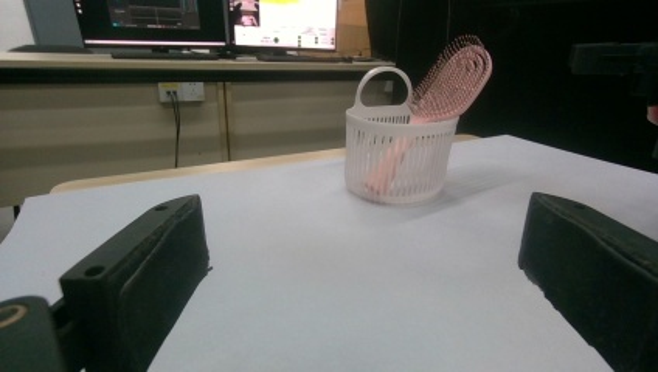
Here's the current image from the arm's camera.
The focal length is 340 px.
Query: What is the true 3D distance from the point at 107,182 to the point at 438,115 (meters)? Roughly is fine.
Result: 0.43 meters
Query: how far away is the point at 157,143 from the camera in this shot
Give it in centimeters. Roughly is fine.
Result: 138 centimeters
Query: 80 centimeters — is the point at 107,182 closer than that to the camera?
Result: yes
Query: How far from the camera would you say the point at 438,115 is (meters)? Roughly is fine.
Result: 0.39 meters
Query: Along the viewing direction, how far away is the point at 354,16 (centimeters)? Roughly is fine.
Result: 216 centimeters
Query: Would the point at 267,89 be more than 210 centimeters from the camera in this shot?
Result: no
